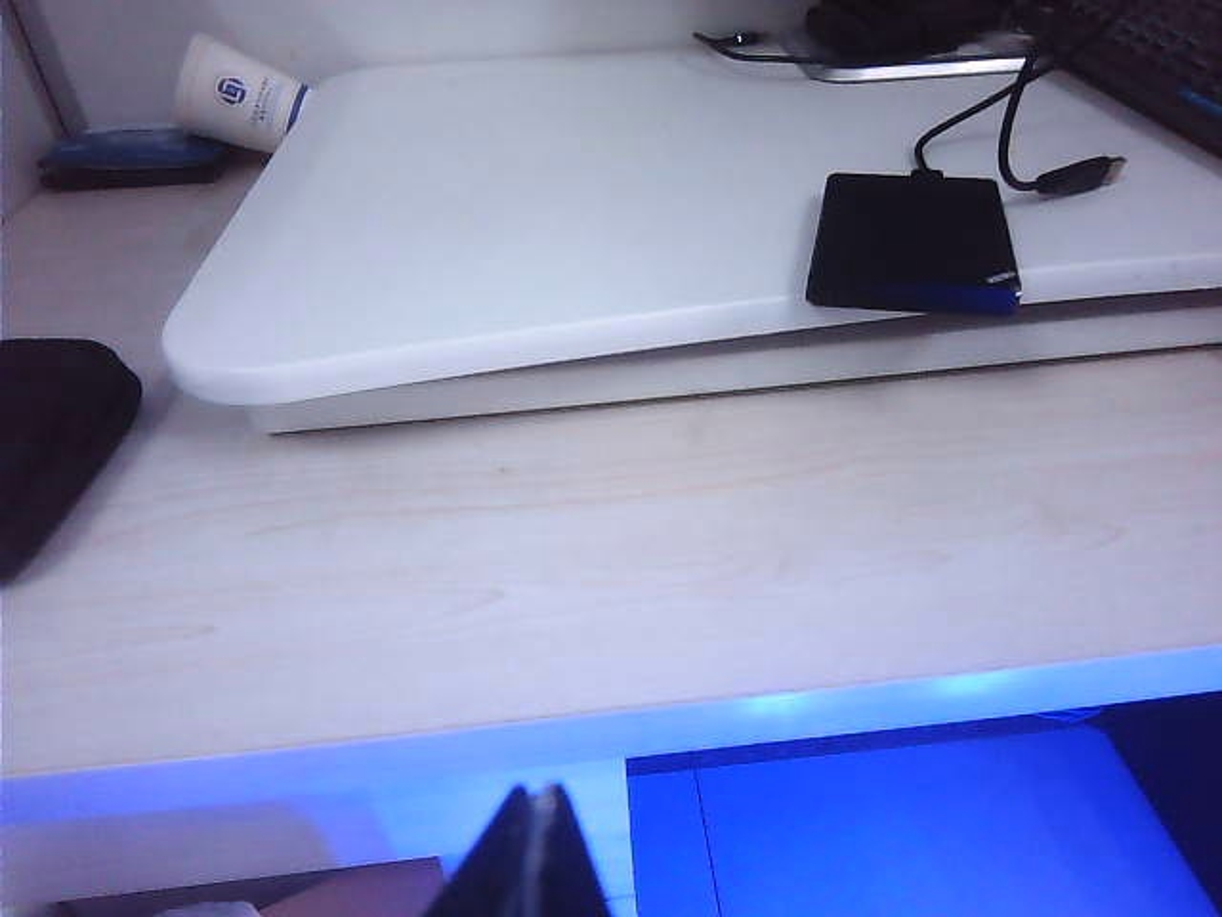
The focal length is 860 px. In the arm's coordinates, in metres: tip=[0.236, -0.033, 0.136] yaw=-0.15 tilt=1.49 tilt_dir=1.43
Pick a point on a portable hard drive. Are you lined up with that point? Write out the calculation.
Portable hard drive: at (911, 241)
Spot straight below the gripper: below the image
Offset right in the image ≈ 0.120 m
Offset up in the image ≈ 0.292 m
Image right, in the arm's axes = (cos(yaw), sin(yaw)) = (cos(-0.15), sin(-0.15)) = (0.989, -0.149)
Image up, in the arm's axes = (-sin(yaw), cos(yaw)) = (0.149, 0.989)
Move = offset right · image right + offset up · image up = 0.120 · (0.989, -0.149) + 0.292 · (0.149, 0.989) = (0.162, 0.271) m
New position = tip + move = (0.236, -0.033) + (0.162, 0.271) = (0.398, 0.238) m
Length of the move = √(0.162² + 0.271²) = 0.316 m
Lined up (within 0.02 m)? 0.316 ≥ 0.02, so no
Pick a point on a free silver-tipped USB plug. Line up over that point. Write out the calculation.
Free silver-tipped USB plug: at (1083, 178)
Spot straight below the gripper: below the image
Offset right in the image ≈ 0.222 m
Offset up in the image ≈ 0.370 m
Image right, in the arm's axes = (cos(yaw), sin(yaw)) = (cos(-0.15), sin(-0.15)) = (0.989, -0.149)
Image up, in the arm's axes = (-sin(yaw), cos(yaw)) = (0.149, 0.989)
Move = offset right · image right + offset up · image up = 0.222 · (0.989, -0.149) + 0.370 · (0.149, 0.989) = (0.275, 0.333) m
New position = tip + move = (0.236, -0.033) + (0.275, 0.333) = (0.511, 0.300) m
Length of the move = √(0.275² + 0.333²) = 0.432 m
Already lined up (within 0.02 m)? 0.432 ≥ 0.02, so no
